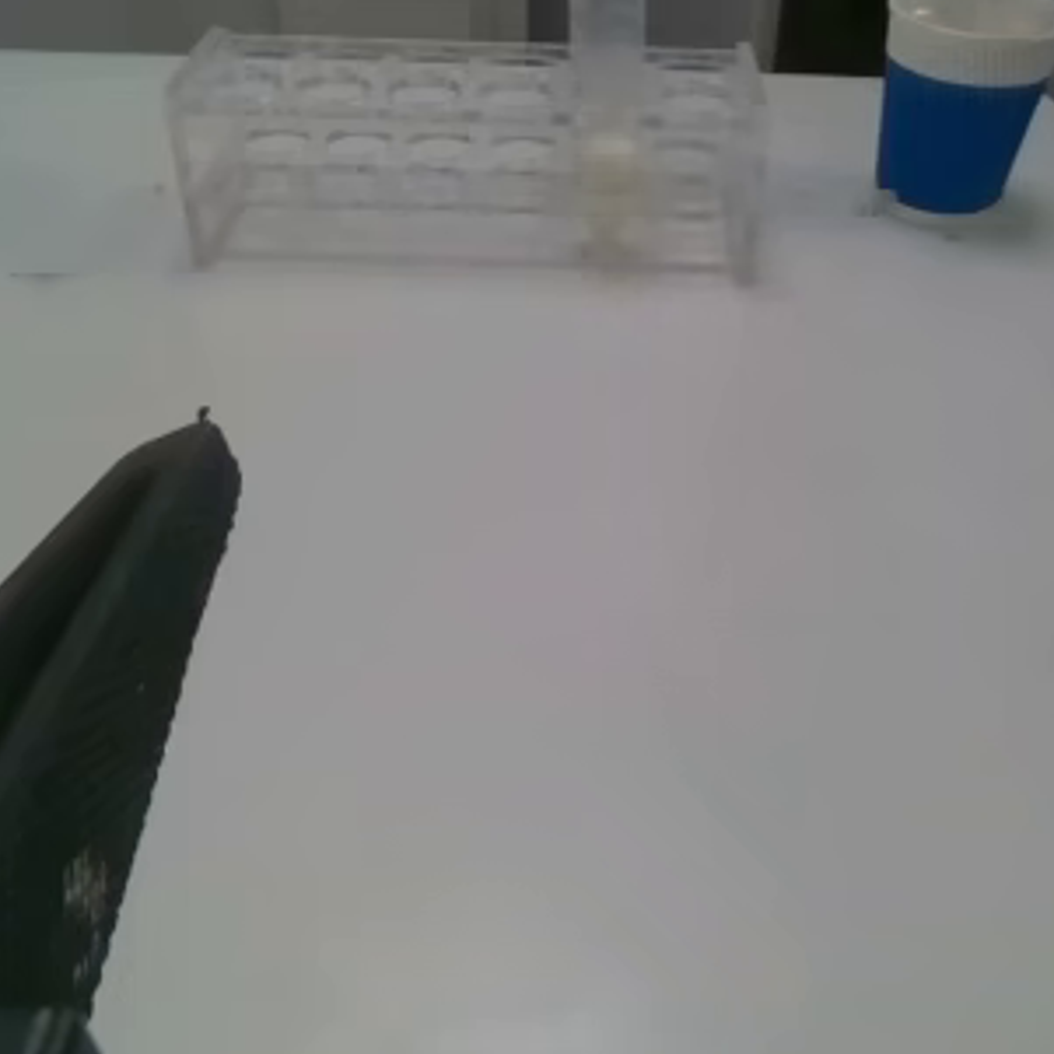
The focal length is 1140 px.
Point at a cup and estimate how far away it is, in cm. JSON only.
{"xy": [975, 36], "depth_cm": 46.2}
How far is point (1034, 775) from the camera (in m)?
0.29
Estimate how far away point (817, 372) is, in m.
0.43
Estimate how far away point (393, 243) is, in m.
0.49
